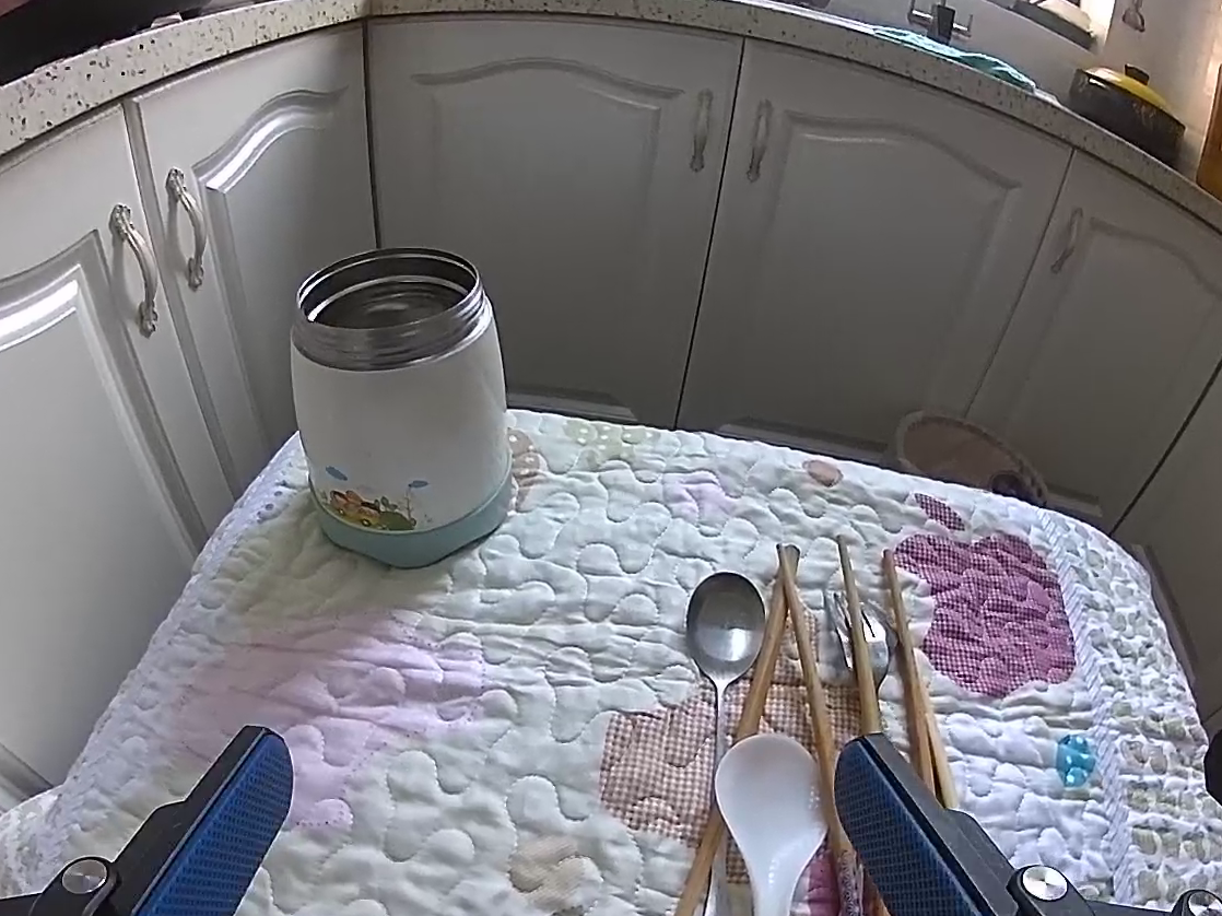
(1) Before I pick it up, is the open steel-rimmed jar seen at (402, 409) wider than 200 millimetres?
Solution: no
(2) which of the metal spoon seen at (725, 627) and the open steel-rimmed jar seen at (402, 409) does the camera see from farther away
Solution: the metal spoon
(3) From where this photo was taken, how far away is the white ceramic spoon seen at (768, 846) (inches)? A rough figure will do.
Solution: about 9 inches
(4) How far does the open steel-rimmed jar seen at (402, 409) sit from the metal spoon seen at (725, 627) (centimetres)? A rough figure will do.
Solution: about 17 centimetres
